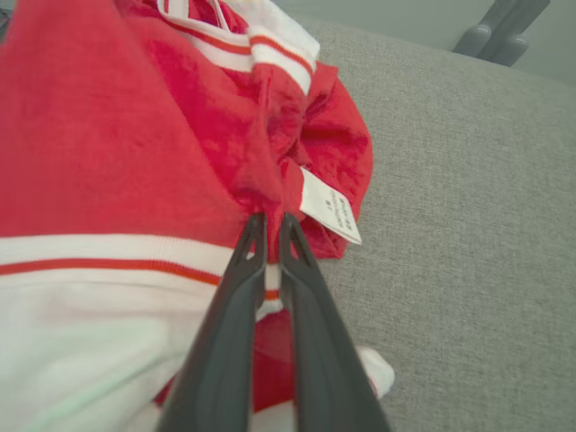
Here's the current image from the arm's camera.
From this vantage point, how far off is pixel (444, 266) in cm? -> 15.7 centimeters
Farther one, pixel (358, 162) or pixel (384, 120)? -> Pixel (384, 120)
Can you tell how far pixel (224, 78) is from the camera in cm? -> 13.1 centimeters
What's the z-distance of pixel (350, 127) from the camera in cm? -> 15.5 centimeters
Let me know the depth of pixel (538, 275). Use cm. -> 16.1 centimeters
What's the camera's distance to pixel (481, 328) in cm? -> 14.7 centimeters
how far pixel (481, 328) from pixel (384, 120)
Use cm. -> 12.9 centimeters
